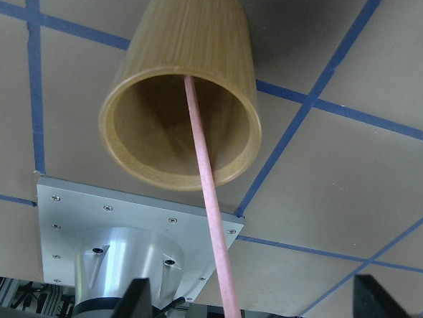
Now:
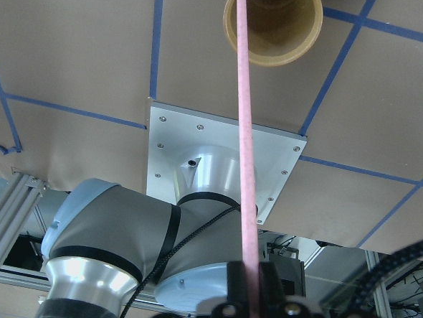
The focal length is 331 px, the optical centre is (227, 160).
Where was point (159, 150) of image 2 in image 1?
[55, 230]
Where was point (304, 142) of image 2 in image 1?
[241, 225]
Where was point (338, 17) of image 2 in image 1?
[283, 95]
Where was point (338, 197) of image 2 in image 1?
[280, 274]
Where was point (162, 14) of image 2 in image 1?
[42, 75]
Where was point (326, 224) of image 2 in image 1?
[266, 297]
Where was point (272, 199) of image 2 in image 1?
[204, 279]
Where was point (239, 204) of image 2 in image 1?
[159, 303]
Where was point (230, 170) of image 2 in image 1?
[149, 258]
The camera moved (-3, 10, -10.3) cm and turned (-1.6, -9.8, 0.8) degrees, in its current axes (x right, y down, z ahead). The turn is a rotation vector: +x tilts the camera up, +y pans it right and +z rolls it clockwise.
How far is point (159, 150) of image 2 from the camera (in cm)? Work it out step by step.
Same point in image 1: (55, 230)
Lens distortion: small
Corrected for the turn = (55, 230) rotated by (1.6, 9.8, -0.8) degrees = (123, 218)
Disparity in y = 218 − 150 = 68 px
Pixels from centre = 218 − 160 = 58 px
Depth = (focal length × move down − pixels from centre × move ahead) / disparity = (331 × 10 − 58 × (-10.3)) / 68 = (3310 − (-597.4)) / 68 = 3907.4 / 68 = 57.5 cm
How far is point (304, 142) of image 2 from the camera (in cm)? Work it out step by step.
Same point in image 1: (241, 225)
Lens distortion: small
Corrected for the turn = (241, 225) rotated by (1.6, 9.8, -0.8) degrees = (299, 216)
Disparity in y = 216 − 142 = 74 px
Pixels from centre = 216 − 160 = 56 px
Depth = (focal length × move down − pixels from centre × move ahead) / disparity = (331 × 10 − 56 × (-10.3)) / 74 = (3310 − (-576.8)) / 74 = 3886.8 / 74 = 52.5 cm
